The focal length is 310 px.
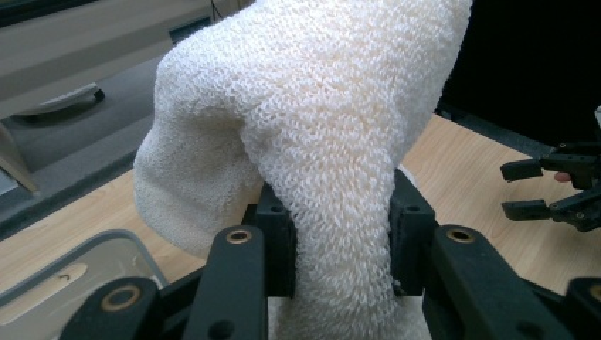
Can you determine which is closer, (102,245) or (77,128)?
(102,245)

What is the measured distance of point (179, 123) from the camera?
0.314ft

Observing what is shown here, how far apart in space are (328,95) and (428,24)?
0.038 m

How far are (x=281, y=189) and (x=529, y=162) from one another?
1.348ft

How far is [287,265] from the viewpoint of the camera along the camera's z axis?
0.262ft

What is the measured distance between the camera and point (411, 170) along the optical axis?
46.9 cm

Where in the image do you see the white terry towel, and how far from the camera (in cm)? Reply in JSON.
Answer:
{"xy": [319, 142], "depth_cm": 8.0}

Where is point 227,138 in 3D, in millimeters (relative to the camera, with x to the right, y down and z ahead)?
(-23, -10, 98)

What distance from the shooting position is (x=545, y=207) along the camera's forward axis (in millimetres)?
319

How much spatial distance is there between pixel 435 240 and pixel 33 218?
1.526 metres

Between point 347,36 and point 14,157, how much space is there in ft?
5.516

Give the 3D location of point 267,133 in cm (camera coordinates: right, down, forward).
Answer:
(-0.9, -1.0, 8.2)

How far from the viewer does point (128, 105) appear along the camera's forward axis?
1652mm

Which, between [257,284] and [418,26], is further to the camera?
[418,26]

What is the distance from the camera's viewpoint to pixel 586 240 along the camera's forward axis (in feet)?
1.233

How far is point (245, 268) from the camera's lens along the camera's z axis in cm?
6.2

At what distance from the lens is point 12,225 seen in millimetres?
1145

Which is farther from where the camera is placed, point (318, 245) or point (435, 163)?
point (435, 163)
